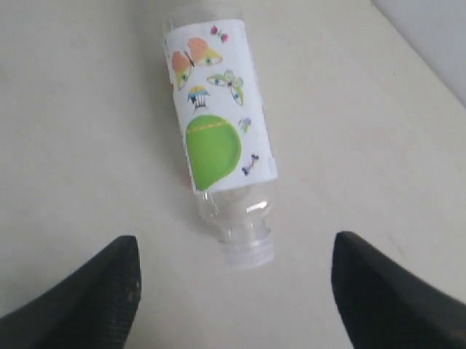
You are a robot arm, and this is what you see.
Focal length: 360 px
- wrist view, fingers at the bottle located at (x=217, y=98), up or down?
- Up
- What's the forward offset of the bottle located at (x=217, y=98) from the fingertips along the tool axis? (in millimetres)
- Roughly 140 millimeters
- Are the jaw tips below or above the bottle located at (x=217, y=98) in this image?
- Below
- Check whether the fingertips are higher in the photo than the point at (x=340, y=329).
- Yes
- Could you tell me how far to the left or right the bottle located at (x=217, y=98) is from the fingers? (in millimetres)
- Left by 10 millimeters
